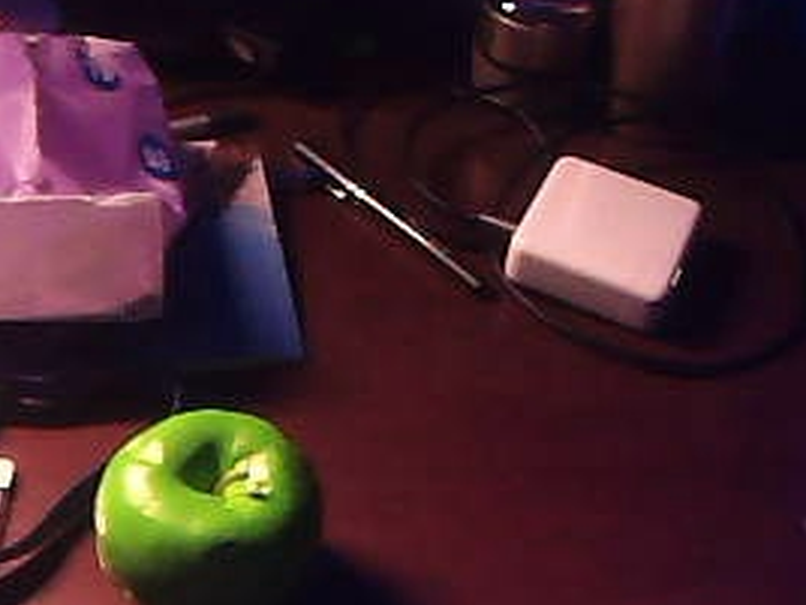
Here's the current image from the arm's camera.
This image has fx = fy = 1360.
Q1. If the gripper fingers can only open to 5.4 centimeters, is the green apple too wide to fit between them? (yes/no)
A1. Yes

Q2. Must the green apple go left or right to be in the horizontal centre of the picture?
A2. Right

